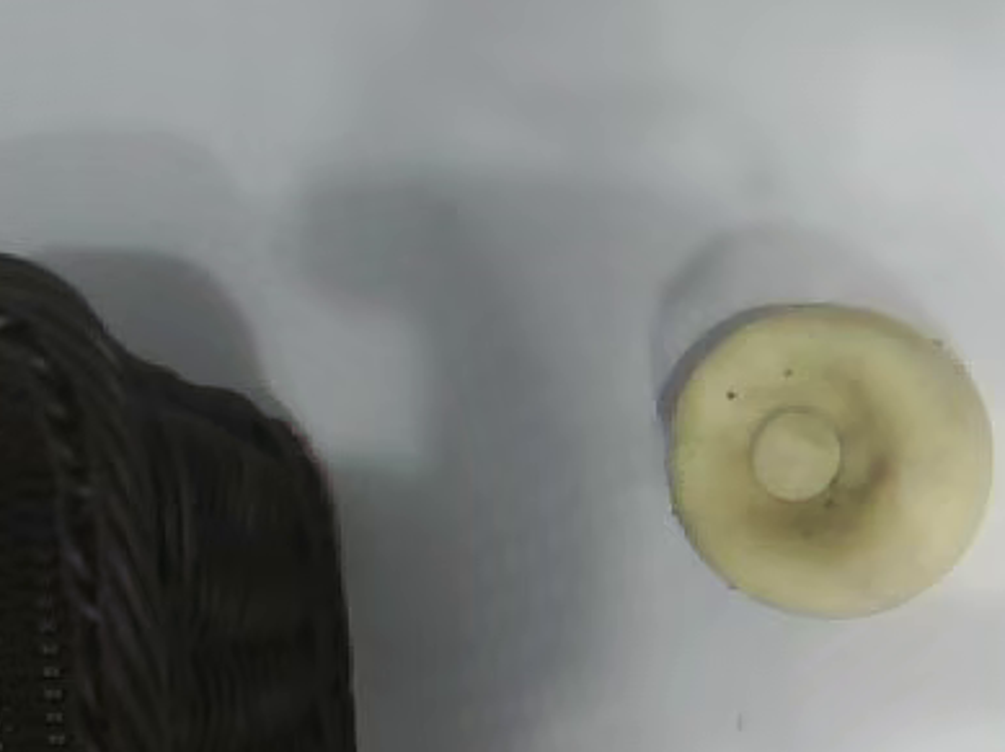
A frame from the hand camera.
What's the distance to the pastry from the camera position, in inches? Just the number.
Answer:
10.0
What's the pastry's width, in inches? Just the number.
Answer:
2.4
